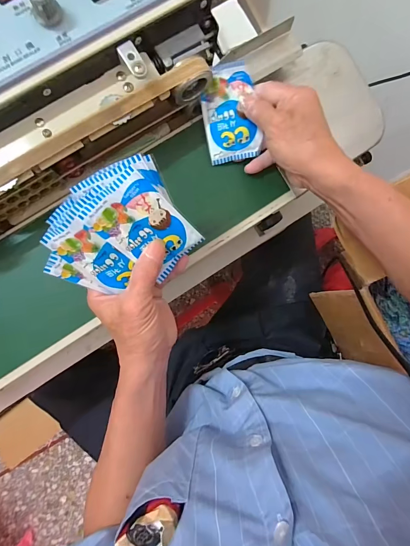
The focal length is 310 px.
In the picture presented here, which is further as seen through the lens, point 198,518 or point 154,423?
point 154,423

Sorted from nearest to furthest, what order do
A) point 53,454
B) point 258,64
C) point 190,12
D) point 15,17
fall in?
point 15,17 < point 190,12 < point 258,64 < point 53,454

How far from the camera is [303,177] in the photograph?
327mm

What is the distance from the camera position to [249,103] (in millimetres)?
344

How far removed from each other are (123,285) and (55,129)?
170mm

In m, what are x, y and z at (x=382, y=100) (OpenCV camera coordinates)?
(0.542, -0.528, 0.943)

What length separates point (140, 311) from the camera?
283mm

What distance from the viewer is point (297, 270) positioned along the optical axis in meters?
0.598

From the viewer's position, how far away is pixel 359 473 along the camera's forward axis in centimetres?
20.7

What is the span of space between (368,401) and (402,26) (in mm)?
1079

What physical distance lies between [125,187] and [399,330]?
0.592 m

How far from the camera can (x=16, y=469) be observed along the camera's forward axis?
3.814ft

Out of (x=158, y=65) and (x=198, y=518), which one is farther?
(x=158, y=65)

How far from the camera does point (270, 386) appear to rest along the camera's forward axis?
339 millimetres

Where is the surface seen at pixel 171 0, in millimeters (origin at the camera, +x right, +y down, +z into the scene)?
(-32, -259, 292)

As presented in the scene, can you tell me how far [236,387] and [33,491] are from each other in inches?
50.39

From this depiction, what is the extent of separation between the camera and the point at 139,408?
0.321m

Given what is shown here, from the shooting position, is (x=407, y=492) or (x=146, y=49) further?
(x=146, y=49)

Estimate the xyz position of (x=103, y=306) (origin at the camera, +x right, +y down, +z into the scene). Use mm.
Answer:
(-102, 34, 309)

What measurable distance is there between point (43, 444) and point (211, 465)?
1.202 metres

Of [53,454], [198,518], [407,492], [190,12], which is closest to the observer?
[407,492]

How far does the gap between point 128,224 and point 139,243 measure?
2.2cm

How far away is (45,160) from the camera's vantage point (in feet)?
1.005
